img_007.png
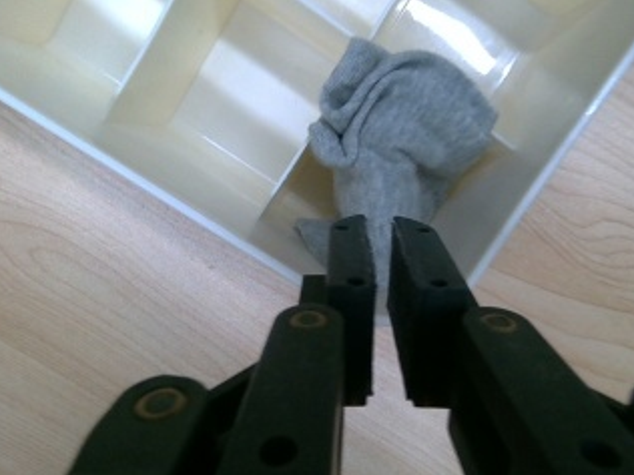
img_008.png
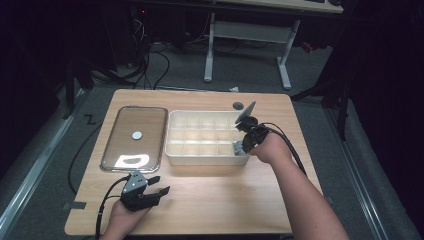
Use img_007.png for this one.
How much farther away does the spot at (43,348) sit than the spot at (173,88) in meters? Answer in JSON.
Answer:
{"estimate_m": 0.04}
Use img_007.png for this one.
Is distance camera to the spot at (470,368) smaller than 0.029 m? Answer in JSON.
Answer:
{"estimate": false}
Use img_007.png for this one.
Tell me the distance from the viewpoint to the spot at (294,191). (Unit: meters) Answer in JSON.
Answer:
{"estimate_m": 0.19}
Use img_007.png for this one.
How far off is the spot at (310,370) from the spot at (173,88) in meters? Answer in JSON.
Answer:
{"estimate_m": 0.15}
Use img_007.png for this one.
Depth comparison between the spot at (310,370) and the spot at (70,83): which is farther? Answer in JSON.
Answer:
{"estimate": "spot at (70,83)"}
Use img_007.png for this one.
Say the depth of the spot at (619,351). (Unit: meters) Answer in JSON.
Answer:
{"estimate_m": 0.20}
